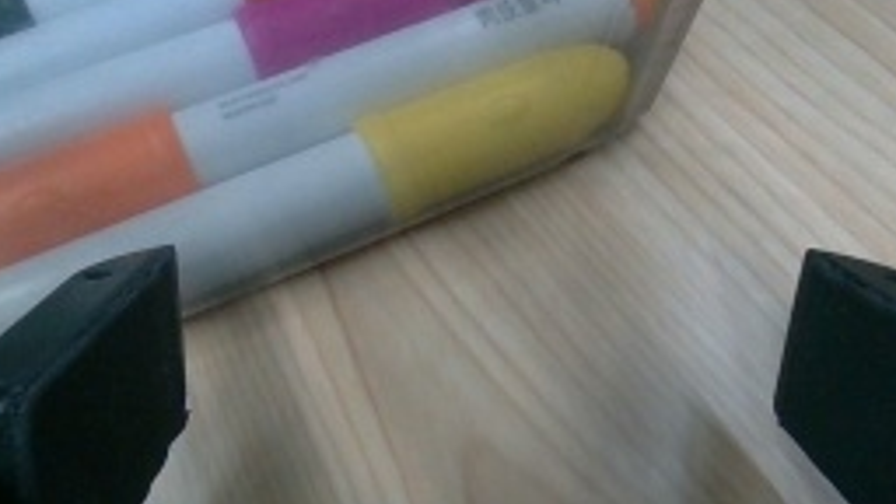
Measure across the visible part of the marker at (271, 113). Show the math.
Actual span ≈ 1.3 cm
Opposite edges: (261, 86), (286, 155)
Apparent span = √((286 - 261)² + (155 - 86)²) = 73 px
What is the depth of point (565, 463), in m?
0.109
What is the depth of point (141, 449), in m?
0.080
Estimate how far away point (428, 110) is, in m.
0.125
